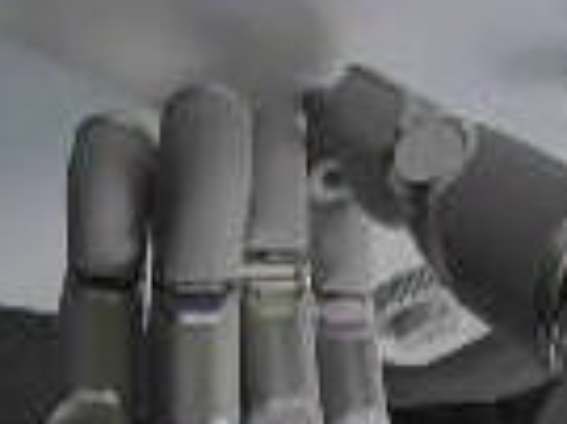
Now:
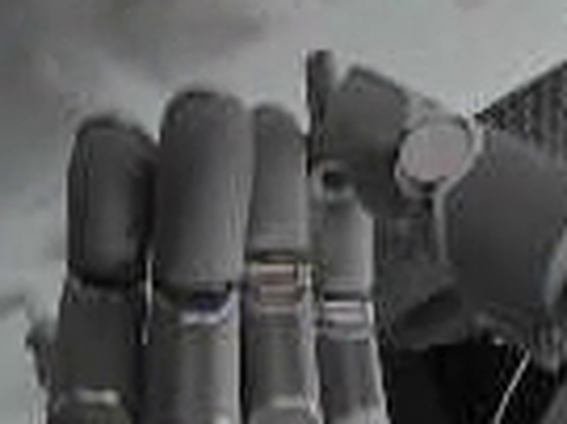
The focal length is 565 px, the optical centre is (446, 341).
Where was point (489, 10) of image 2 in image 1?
out of view
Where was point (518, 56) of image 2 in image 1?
out of view
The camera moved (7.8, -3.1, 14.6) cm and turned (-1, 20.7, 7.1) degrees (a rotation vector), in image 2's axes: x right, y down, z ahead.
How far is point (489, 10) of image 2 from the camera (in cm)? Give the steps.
Match in image 1: out of view, so can't triangulate
Depth by eye ≈ 17.2 cm
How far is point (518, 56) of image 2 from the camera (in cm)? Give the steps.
Match in image 1: out of view, so can't triangulate
Depth by eye ≈ 21.8 cm
